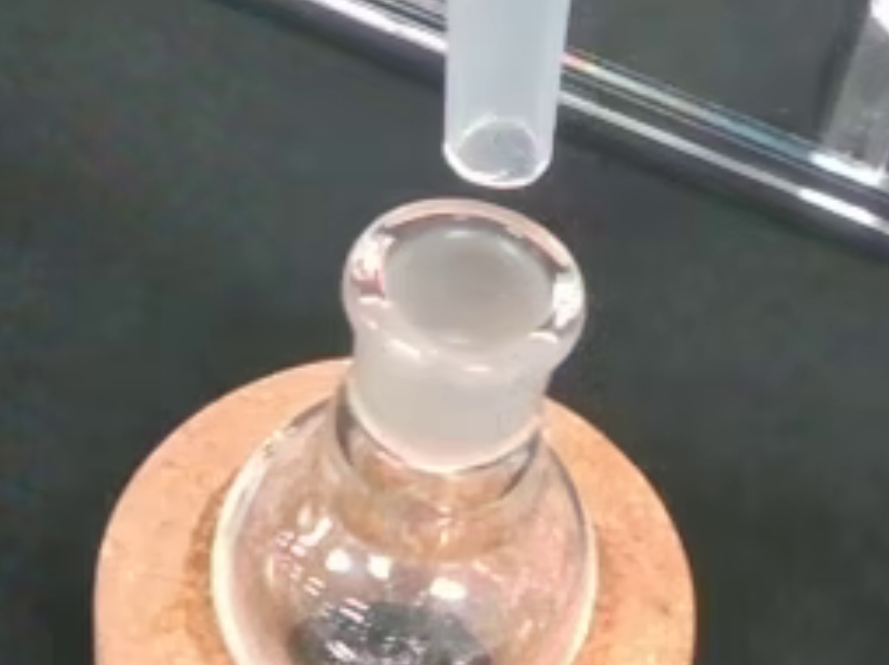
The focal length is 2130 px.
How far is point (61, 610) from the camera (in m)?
0.300
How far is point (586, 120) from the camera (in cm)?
38.3
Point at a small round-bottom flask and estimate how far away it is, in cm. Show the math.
Location: (439, 512)
Opposite edges: (236, 477), (572, 477)
Size in the image = 572 − 236 = 336 px
Real size ≈ 4.3 cm
Distance from the camera = focal length × real size / size in the image = 2130 × 4.3 / 336 = 27.3 cm
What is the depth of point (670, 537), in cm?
29.6
